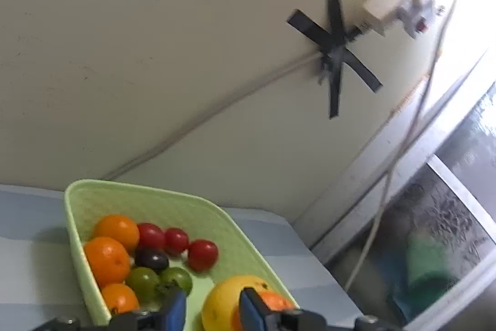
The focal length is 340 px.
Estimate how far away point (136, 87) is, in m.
0.270
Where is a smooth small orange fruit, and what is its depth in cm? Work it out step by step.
Position in the image: (120, 227)
Endpoints: (98, 222), (138, 239)
Apparent size = √((138 − 98)² + (239 − 222)²) = 43 px
Physical size ≈ 3.4 cm
Distance = focal length × physical size / apparent size = 340 × 3.4 / 43 = 26.9 cm
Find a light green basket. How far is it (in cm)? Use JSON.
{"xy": [90, 201], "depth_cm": 25.1}
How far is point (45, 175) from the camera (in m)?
0.283
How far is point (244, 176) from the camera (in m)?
0.445
